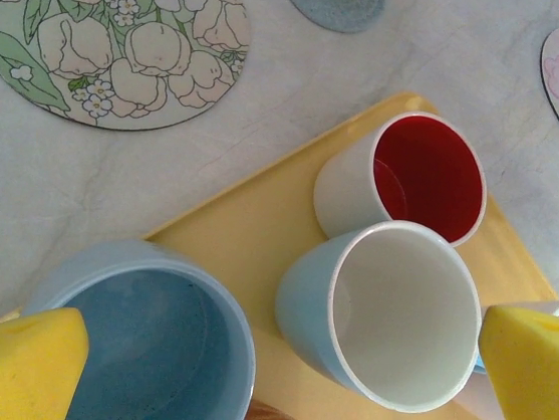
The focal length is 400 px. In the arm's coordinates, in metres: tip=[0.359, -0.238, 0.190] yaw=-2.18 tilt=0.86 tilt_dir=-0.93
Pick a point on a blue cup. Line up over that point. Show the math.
Blue cup: pixel (150, 341)
Spot straight below the gripper: (190, 324)
Gap right in the image ≈ -0.022 m
Gap up in the image ≈ -0.009 m
Image right, in the arm's axes = (cos(yaw), sin(yaw)) = (cos(-2.18), sin(-2.18)) = (-0.572, -0.820)
Image up, in the arm's axes = (-sin(yaw), cos(yaw)) = (0.820, -0.572)
Move = gap right × image right + gap up × image up = -0.022 × (-0.572, -0.820) + (-0.009) × (0.820, -0.572) = (0.005, 0.023) m
Goal = tip + move = (0.359, -0.238) + (0.005, 0.023) = (0.364, -0.215) m
Distance to move = √(0.005² + 0.023²) = 0.024 m
Lined up already (within 0.02 m)? 0.024 ≥ 0.02, so no
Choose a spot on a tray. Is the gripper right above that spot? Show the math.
Tray: pixel (230, 229)
Spot straight below the gripper: (190, 324)
Gap right in the image ≈ 0.023 m
Gap up in the image ≈ 0.060 m
Image right, in the arm's axes = (cos(yaw), sin(yaw)) = (cos(-2.18), sin(-2.18)) = (-0.572, -0.820)
Image up, in the arm's axes = (-sin(yaw), cos(yaw)) = (0.820, -0.572)
Move = gap right × image right + gap up × image up = 0.023 × (-0.572, -0.820) + 0.060 × (0.820, -0.572) = (0.036, -0.053) m
Goal = tip + move = (0.359, -0.238) + (0.036, -0.053) = (0.395, -0.291) m
Distance to move = √(0.036² + (-0.053)²) = 0.064 m
Lined up (within 0.02 m)? 0.064 ≥ 0.02, so no
